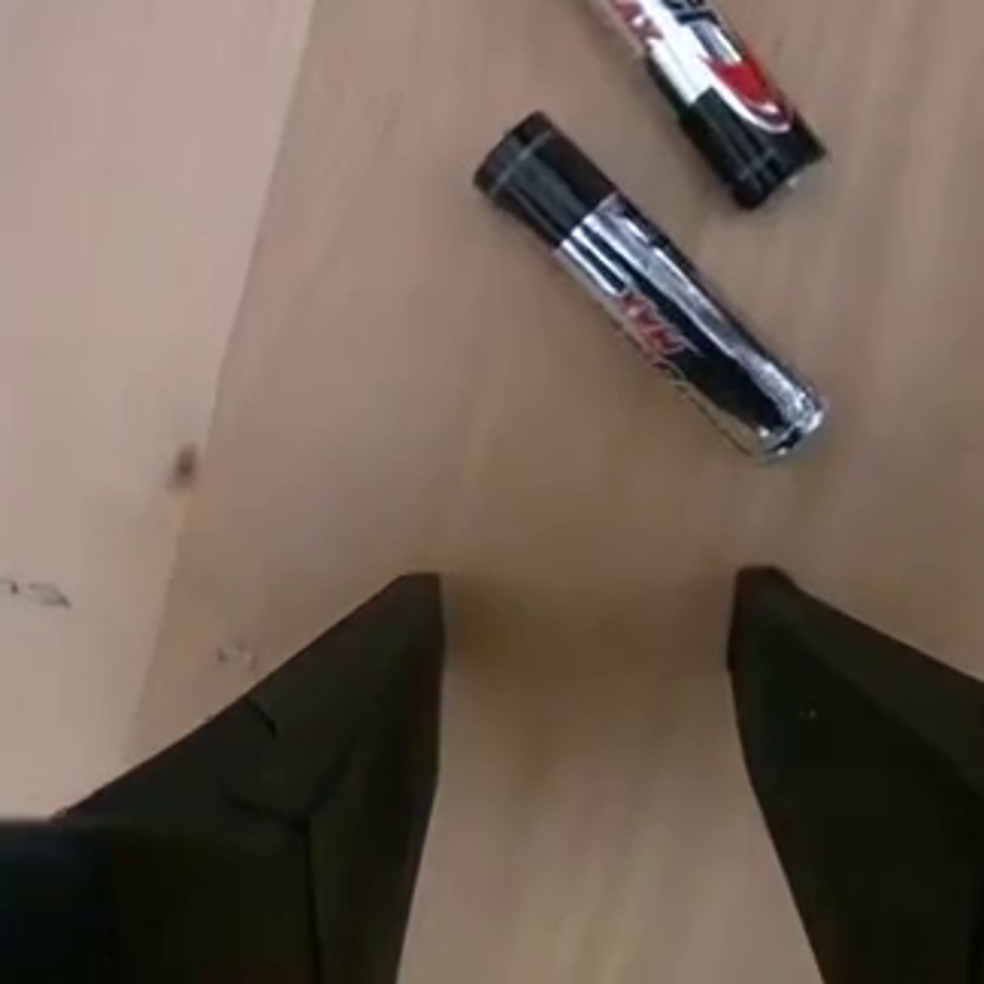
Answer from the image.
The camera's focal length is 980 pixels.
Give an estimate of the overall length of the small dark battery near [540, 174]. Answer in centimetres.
4.1 cm
